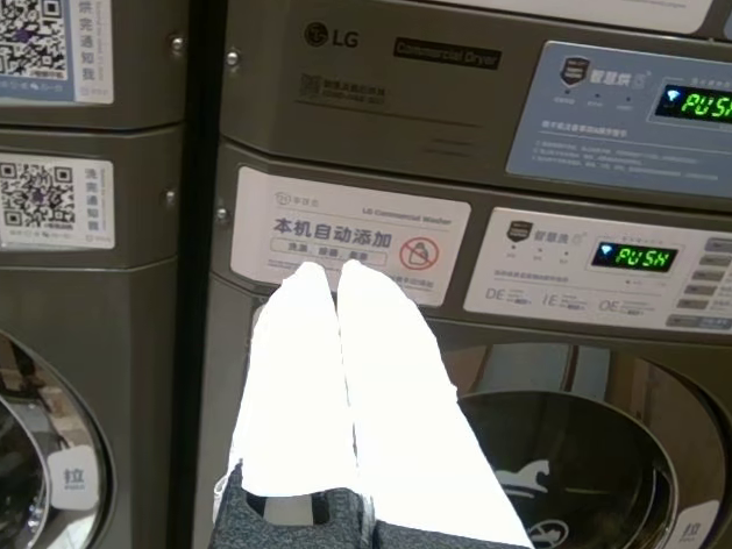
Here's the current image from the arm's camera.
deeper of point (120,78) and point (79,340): point (79,340)
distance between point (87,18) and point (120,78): 49 mm
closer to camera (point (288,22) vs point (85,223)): point (288,22)
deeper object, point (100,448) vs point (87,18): point (100,448)
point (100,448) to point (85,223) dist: 284 mm
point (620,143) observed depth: 614 mm
